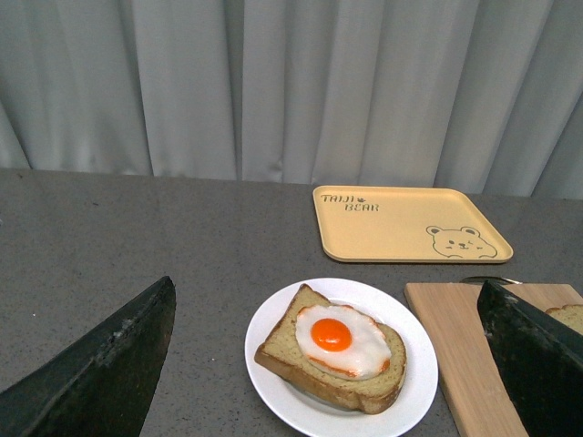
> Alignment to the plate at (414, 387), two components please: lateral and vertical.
0.112 m right, then 0.244 m down
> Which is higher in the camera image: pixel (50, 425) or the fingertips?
the fingertips
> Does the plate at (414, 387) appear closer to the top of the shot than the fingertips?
no
